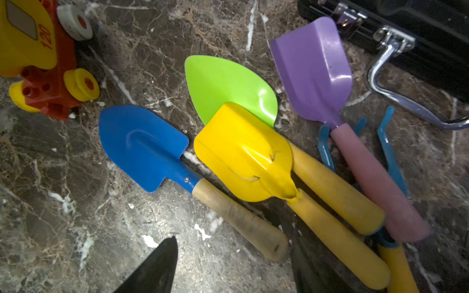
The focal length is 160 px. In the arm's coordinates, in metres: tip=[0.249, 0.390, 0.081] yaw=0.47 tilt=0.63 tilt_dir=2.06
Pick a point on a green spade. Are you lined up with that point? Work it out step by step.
Green spade: pixel (223, 86)
Going straight down, the gripper lands at: (234, 225)
Offset right in the picture ~ -0.011 m
Offset up in the picture ~ 0.120 m
Picture right, in the arm's axes = (cos(yaw), sin(yaw)) = (cos(0.47), sin(0.47)) = (0.892, 0.453)
Picture up, in the arm's axes = (-sin(yaw), cos(yaw)) = (-0.453, 0.892)
Move = offset right * picture right + offset up * picture up = -0.011 * (0.892, 0.453) + 0.120 * (-0.453, 0.892) = (-0.064, 0.102) m
Goal = tip + move = (0.249, 0.390) + (-0.064, 0.102) = (0.185, 0.492) m
Length of the move = sqrt((-0.064)**2 + 0.102**2) = 0.120 m
Lined up (within 0.02 m)? 0.120 >= 0.02, so no
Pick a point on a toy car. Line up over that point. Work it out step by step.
Toy car: pixel (37, 50)
Going straight down, the gripper lands at: (234, 225)
Offset right in the picture ~ -0.157 m
Offset up in the picture ~ 0.129 m
Picture right, in the arm's axes = (cos(yaw), sin(yaw)) = (cos(0.47), sin(0.47)) = (0.892, 0.453)
Picture up, in the arm's axes = (-sin(yaw), cos(yaw)) = (-0.453, 0.892)
Move = offset right * picture right + offset up * picture up = -0.157 * (0.892, 0.453) + 0.129 * (-0.453, 0.892) = (-0.198, 0.044) m
Goal = tip + move = (0.249, 0.390) + (-0.198, 0.044) = (0.051, 0.434) m
Length of the move = sqrt((-0.198)**2 + 0.044**2) = 0.203 m
Already lined up (within 0.02 m)? 0.203 >= 0.02, so no
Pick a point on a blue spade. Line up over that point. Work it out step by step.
Blue spade: pixel (142, 146)
Going straight down, the gripper lands at: (234, 225)
Offset right in the picture ~ -0.091 m
Offset up in the picture ~ 0.064 m
Picture right, in the arm's axes = (cos(yaw), sin(yaw)) = (cos(0.47), sin(0.47)) = (0.892, 0.453)
Picture up, in the arm's axes = (-sin(yaw), cos(yaw)) = (-0.453, 0.892)
Move = offset right * picture right + offset up * picture up = -0.091 * (0.892, 0.453) + 0.064 * (-0.453, 0.892) = (-0.110, 0.016) m
Goal = tip + move = (0.249, 0.390) + (-0.110, 0.016) = (0.139, 0.406) m
Length of the move = sqrt((-0.110)**2 + 0.016**2) = 0.111 m
Already lined up (within 0.02 m)? 0.111 >= 0.02, so no
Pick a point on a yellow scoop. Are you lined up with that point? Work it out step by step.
Yellow scoop: pixel (243, 152)
Going straight down, the gripper lands at: (234, 225)
Offset right in the picture ~ 0.008 m
Offset up in the picture ~ 0.057 m
Picture right, in the arm's axes = (cos(yaw), sin(yaw)) = (cos(0.47), sin(0.47)) = (0.892, 0.453)
Picture up, in the arm's axes = (-sin(yaw), cos(yaw)) = (-0.453, 0.892)
Move = offset right * picture right + offset up * picture up = 0.008 * (0.892, 0.453) + 0.057 * (-0.453, 0.892) = (-0.019, 0.054) m
Goal = tip + move = (0.249, 0.390) + (-0.019, 0.054) = (0.230, 0.444) m
Length of the move = sqrt((-0.019)**2 + 0.054**2) = 0.057 m
Lined up (within 0.02 m)? 0.057 >= 0.02, so no
